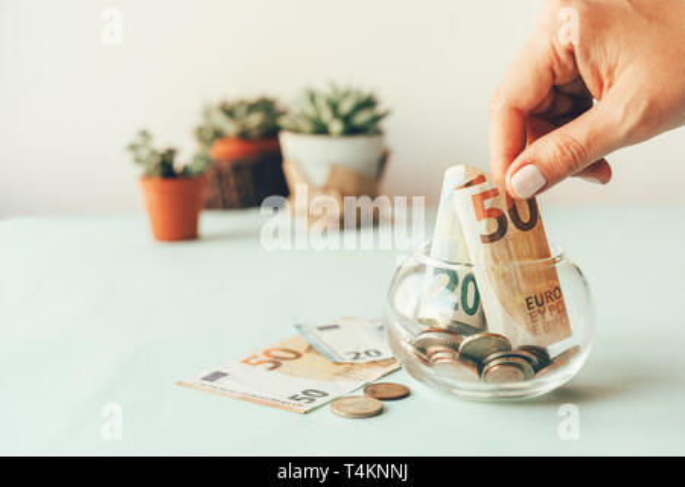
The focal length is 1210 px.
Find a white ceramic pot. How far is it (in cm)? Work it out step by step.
Pixel: (332, 154)
Edges: (280, 148), (381, 155)
Size in the image = √((381 - 280)² + (155 - 148)²) = 101 px
Physical size ≈ 9.4 cm
Distance = focal length × physical size / size in the image = 1210 × 9.4 / 101 = 112.6 cm
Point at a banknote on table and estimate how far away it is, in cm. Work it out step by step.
Pixel: (289, 376)
Edges: (178, 382), (399, 366)
Size in the image = √((399 - 178)² + (382 - 366)²) = 222 px
Physical size ≈ 12.6 cm
Distance = focal length × physical size / size in the image = 1210 × 12.6 / 222 = 68.7 cm
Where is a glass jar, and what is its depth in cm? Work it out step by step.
Pixel: (458, 340)
Edges: (385, 314), (589, 347)
Size in the image = √((589 - 385)² + (347 - 314)²) = 207 px
Physical size ≈ 10.8 cm
Distance = focal length × physical size / size in the image = 1210 × 10.8 / 207 = 63.1 cm
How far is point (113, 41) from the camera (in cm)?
132.4
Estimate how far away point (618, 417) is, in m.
0.631
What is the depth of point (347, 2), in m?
1.294
